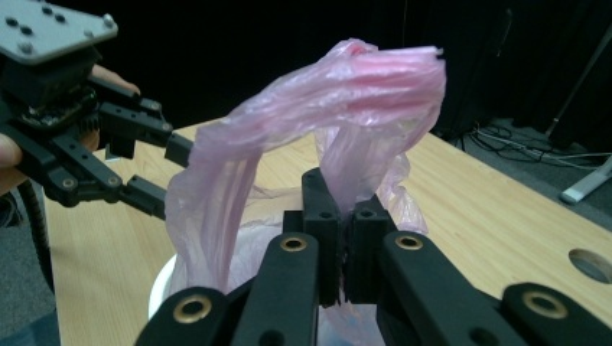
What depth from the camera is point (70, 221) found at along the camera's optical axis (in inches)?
14.99

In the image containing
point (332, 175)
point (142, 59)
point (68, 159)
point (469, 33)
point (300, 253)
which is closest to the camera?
point (300, 253)

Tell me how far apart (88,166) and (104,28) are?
88 mm

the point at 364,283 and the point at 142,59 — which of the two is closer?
the point at 364,283

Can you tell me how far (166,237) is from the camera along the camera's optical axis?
0.371 m

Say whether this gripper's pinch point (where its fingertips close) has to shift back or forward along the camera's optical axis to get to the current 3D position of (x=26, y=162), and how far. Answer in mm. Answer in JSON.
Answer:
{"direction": "forward", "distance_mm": 68}

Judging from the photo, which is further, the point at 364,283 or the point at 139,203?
the point at 139,203

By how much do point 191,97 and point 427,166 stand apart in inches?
37.81

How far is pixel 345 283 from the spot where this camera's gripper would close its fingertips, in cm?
3.6

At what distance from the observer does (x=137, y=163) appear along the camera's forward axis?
475 mm

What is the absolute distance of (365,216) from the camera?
8.1cm

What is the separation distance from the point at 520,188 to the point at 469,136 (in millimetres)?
1583

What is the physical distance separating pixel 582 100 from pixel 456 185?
6.033 feet

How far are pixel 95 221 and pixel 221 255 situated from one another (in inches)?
13.96

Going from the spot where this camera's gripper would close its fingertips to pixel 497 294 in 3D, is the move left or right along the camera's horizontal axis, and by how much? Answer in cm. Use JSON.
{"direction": "right", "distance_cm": 19.8}

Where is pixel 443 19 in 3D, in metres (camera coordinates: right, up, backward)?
(0.621, 0.690, -1.400)

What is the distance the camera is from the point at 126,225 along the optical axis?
0.380 meters

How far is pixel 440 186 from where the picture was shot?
0.474 meters

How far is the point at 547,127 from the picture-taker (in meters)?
1.937

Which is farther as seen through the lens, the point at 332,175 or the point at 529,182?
the point at 529,182

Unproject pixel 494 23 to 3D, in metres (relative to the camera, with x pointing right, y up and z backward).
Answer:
(0.829, 0.655, -1.366)

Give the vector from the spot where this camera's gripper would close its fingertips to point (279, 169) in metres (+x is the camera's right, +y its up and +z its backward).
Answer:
(-0.049, 0.012, -0.371)

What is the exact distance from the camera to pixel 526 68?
6.151 ft

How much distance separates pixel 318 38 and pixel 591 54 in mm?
1469

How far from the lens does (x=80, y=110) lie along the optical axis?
0.209 m

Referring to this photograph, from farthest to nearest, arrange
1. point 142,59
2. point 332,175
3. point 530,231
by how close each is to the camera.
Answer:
point 142,59, point 530,231, point 332,175

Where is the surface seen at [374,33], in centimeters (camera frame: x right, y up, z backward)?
(32.1, 64.6, -145.2)
